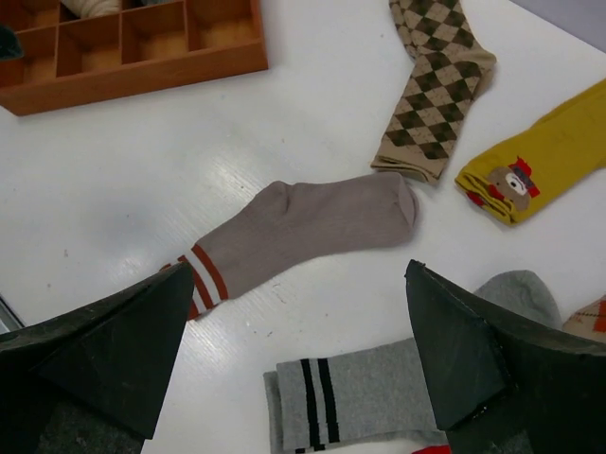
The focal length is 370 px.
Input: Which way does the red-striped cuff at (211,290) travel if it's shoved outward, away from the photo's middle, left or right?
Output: left
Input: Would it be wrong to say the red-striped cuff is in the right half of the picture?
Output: yes
